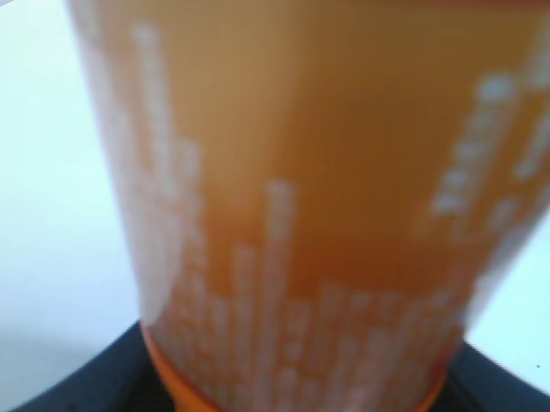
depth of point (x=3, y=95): 224mm
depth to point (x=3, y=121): 217mm
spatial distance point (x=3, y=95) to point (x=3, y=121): 18mm
